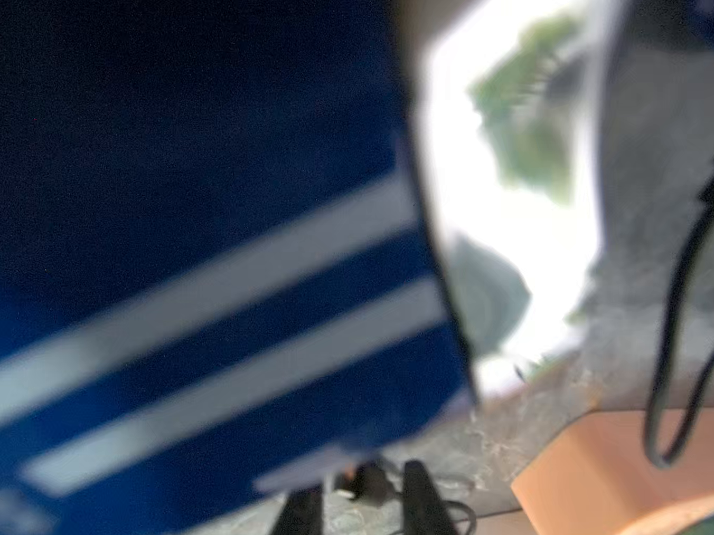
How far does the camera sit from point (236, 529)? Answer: Maybe 3.9 in.
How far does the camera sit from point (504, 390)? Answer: Maybe 3.9 in.
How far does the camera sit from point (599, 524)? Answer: Maybe 4.4 in.
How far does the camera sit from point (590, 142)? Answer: Maybe 2.4 in.
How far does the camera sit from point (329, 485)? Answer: Maybe 3.9 in.
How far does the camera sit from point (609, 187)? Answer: Maybe 2.7 in.
